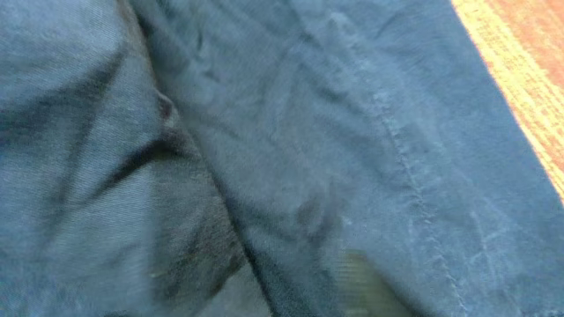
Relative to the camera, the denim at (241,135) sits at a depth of 11.7 centimeters.
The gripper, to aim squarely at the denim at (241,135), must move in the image up.
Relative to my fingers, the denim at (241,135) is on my left.
